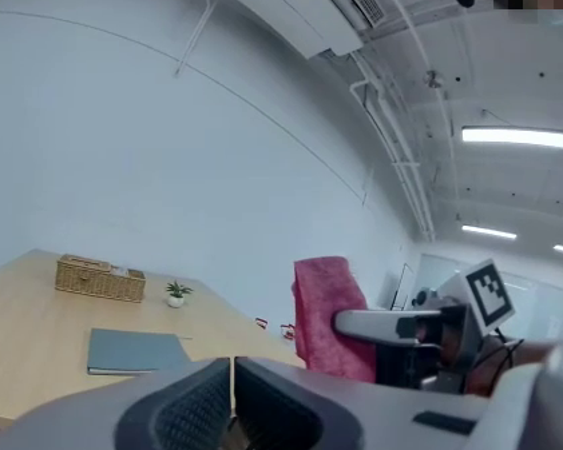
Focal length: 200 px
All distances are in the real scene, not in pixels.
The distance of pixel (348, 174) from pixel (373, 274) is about 1.71 m.
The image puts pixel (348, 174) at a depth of 2.56 m.
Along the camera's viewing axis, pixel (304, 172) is 1.97 m out.
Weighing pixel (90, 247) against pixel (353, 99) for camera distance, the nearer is pixel (90, 247).
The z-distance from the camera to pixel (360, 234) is 2.80 m.
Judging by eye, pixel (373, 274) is 3.25 m from the camera.
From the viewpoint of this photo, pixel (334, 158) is 2.35 m away.
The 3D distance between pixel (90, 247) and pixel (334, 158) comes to 2.44 m.
